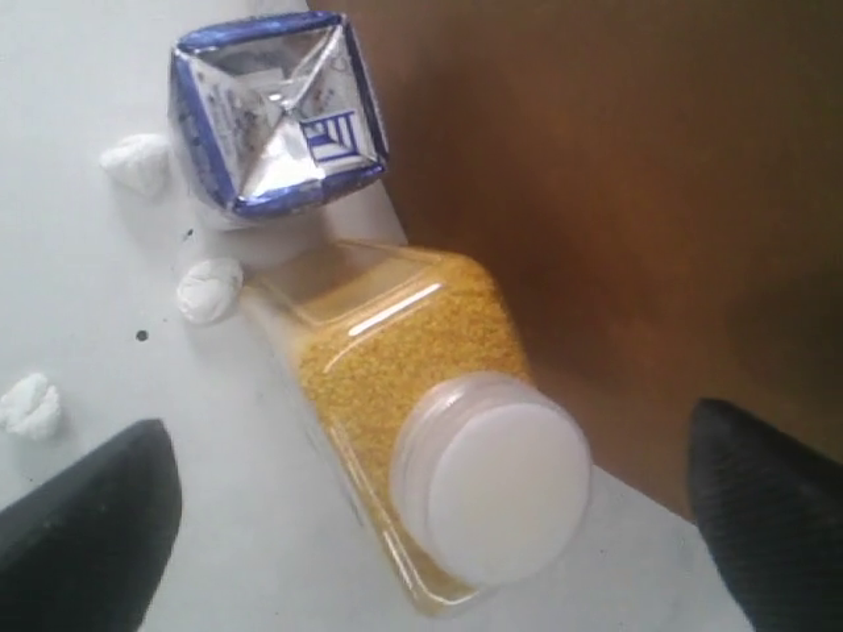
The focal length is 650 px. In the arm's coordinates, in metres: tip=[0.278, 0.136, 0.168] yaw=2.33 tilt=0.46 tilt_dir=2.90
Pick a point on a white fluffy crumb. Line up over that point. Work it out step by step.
White fluffy crumb: pixel (30, 404)
Spot straight below the gripper: (411, 455)
Offset right in the image ≈ -0.082 m
Offset up in the image ≈ -0.021 m, after correcting for the viewing angle (in raw pixels, the point is above the landing spot)
Image right, in the arm's axes = (cos(yaw), sin(yaw)) = (cos(2.33), sin(2.33)) = (-0.688, 0.725)
Image up, in the arm's axes = (-sin(yaw), cos(yaw)) = (-0.725, -0.688)
Move = offset right × image right + offset up × image up = -0.082 × (-0.688, 0.725) + (-0.021) × (-0.725, -0.688) = (0.072, -0.045) m
Goal = tip + move = (0.278, 0.136) + (0.072, -0.045) = (0.350, 0.091) m
Length of the move = √(0.072² + (-0.045)²) = 0.085 m
Already lined up (within 0.02 m)? 0.085 ≥ 0.02, so no
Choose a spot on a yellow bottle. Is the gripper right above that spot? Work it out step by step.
Yellow bottle: pixel (466, 466)
Spot straight below the gripper: (411, 455)
Offset right in the image ≈ 0.009 m
Offset up in the image ≈ -0.001 m
Image right, in the arm's axes = (cos(yaw), sin(yaw)) = (cos(2.33), sin(2.33)) = (-0.688, 0.725)
Image up, in the arm's axes = (-sin(yaw), cos(yaw)) = (-0.725, -0.688)
Move = offset right × image right + offset up × image up = 0.009 × (-0.688, 0.725) + (-0.001) × (-0.725, -0.688) = (-0.005, 0.007) m
Goal = tip + move = (0.278, 0.136) + (-0.005, 0.007) = (0.273, 0.143) m
Length of the move = √((-0.005)² + 0.007²) = 0.009 m
Lined up (within 0.02 m)? 0.009 < 0.02, so yes
